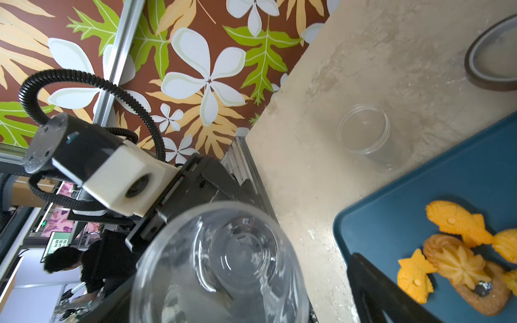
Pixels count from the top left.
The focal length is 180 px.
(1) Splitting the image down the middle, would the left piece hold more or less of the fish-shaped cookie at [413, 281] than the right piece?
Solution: less
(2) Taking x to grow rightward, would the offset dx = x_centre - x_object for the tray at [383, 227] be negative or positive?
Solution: negative
